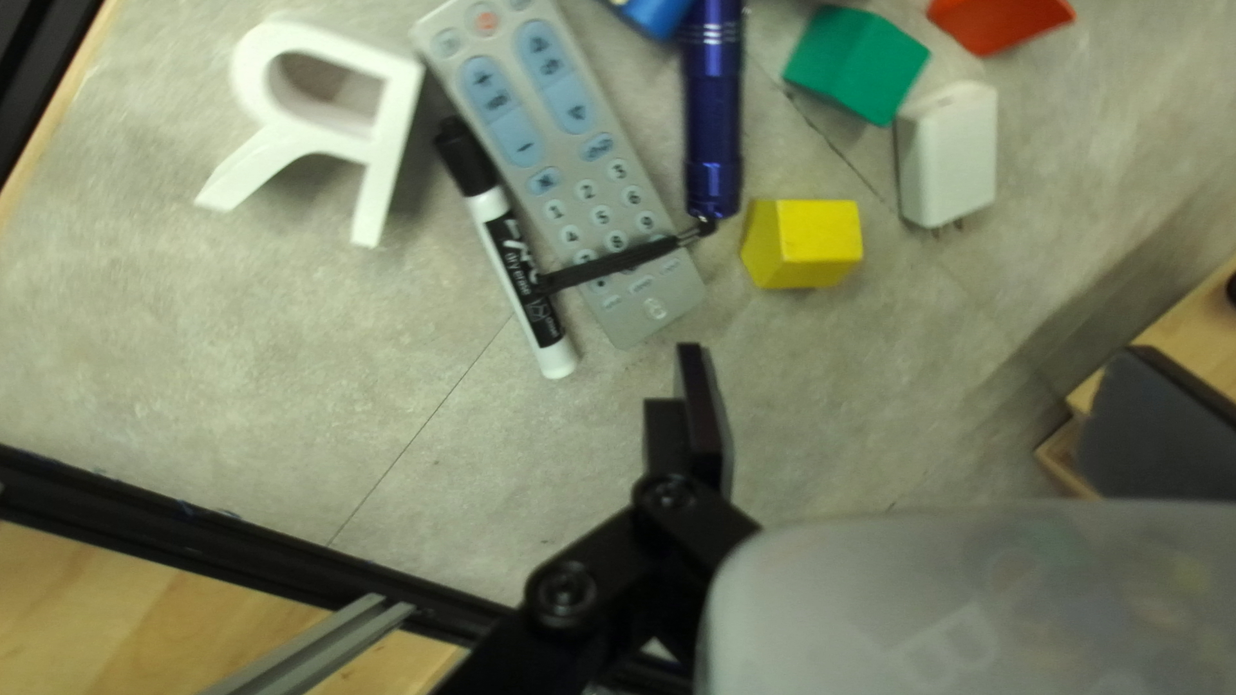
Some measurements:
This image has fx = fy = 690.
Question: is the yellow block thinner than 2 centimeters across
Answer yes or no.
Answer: no

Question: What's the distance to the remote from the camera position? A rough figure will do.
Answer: 24 centimeters

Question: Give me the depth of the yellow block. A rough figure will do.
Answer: 30 centimeters

